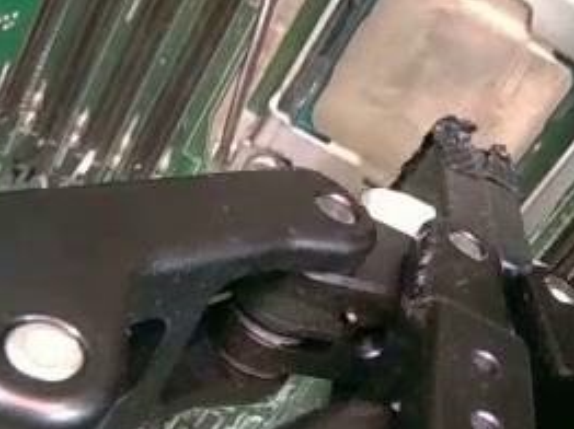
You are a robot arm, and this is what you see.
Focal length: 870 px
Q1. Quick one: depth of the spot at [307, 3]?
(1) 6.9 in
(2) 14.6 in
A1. 1

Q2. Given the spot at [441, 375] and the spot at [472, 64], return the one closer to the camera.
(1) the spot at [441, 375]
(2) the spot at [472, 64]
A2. 1

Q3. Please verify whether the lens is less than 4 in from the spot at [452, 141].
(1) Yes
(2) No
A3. 2

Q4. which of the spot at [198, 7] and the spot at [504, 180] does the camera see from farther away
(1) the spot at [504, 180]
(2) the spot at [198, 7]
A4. 2

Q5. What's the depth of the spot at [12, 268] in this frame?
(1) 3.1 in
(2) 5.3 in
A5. 1

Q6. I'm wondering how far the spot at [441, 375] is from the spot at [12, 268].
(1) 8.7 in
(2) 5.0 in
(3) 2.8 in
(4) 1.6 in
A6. 4

